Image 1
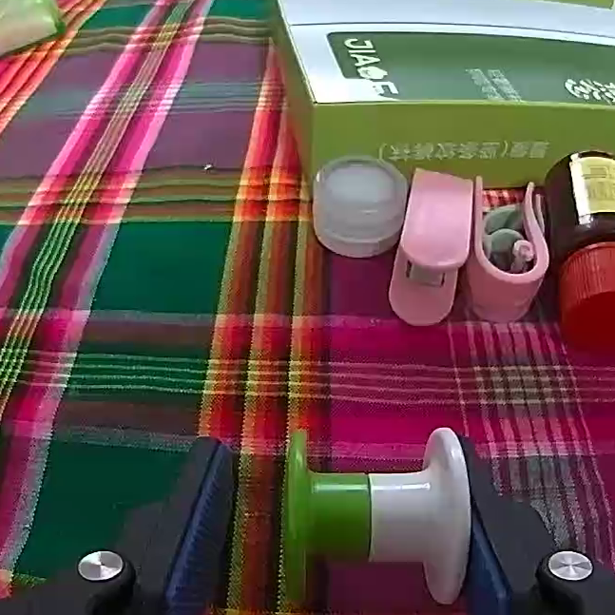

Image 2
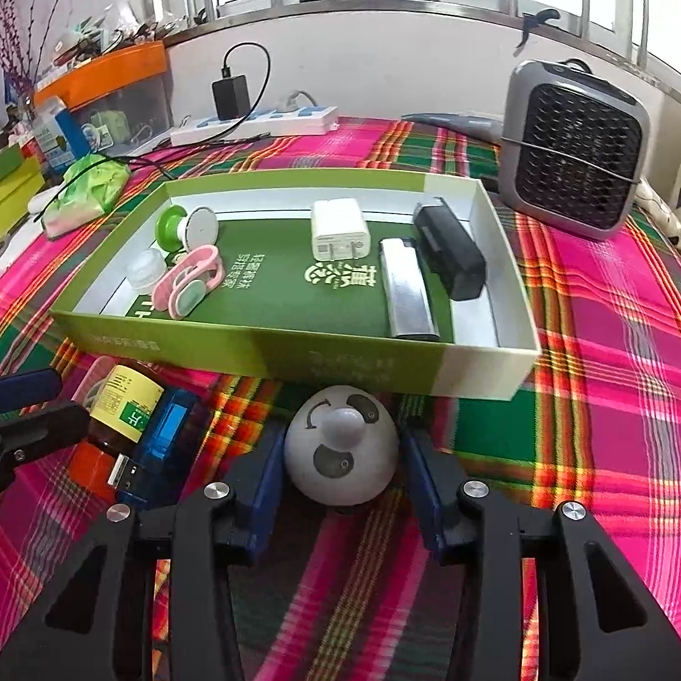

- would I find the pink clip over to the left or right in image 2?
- Left.
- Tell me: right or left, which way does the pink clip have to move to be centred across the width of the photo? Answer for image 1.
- Left.
